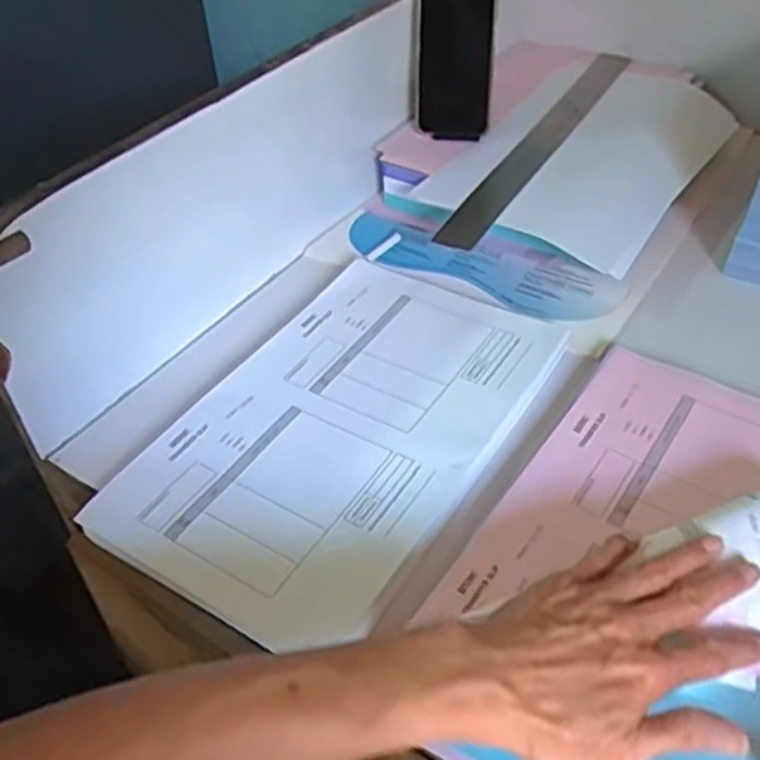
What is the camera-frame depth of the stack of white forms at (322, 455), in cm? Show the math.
Edge pixels: (435, 286), (203, 608)
True size across the line of sight ~ 30.7 cm
Size in the image = sqrt((435 - 203)**2 + (608 - 286)**2) = 397 px
Focal length ~ 790 px
Distance = focal length * true size / size in the image = 790 * 30.7 / 397 = 61.1 cm
